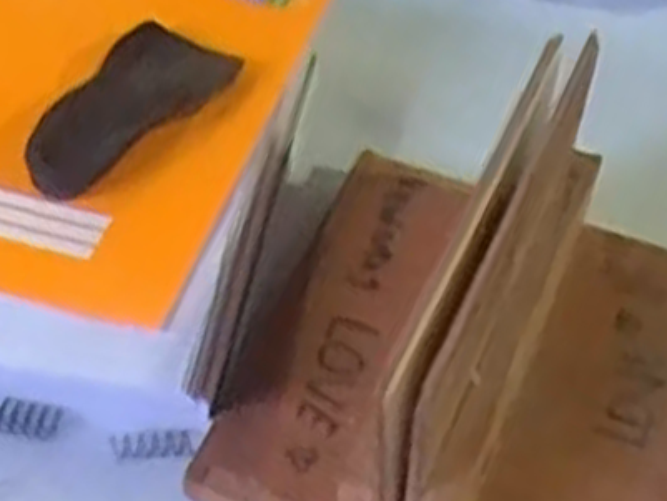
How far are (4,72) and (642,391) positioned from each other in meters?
0.327

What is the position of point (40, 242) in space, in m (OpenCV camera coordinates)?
(-0.128, -0.004, 0.512)

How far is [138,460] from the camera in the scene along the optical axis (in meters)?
0.506

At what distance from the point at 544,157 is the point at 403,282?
0.105 metres

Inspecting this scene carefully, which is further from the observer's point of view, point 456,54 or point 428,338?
point 456,54

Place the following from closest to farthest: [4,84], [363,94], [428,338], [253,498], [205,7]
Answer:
[428,338], [253,498], [4,84], [205,7], [363,94]

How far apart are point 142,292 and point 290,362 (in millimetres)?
74

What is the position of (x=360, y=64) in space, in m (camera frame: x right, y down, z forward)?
(0.015, -0.104, 0.675)

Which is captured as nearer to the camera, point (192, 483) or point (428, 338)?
point (428, 338)

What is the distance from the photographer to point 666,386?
52.4 centimetres

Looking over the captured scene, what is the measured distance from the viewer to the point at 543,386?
1.696 ft

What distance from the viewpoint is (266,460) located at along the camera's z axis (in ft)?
1.606

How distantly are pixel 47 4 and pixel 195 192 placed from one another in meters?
0.125

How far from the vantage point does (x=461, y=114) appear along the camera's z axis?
658 millimetres

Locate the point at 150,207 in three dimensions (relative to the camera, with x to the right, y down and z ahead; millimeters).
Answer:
(-82, -19, 529)

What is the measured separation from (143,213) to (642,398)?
0.764 ft

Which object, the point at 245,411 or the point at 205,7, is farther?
the point at 205,7

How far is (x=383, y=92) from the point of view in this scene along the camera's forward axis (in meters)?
0.675

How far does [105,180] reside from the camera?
534 millimetres

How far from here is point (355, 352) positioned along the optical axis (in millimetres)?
526

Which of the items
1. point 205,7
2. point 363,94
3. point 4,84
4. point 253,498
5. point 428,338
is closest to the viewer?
point 428,338

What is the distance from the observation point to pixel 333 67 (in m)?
0.666

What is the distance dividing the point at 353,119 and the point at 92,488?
0.264m
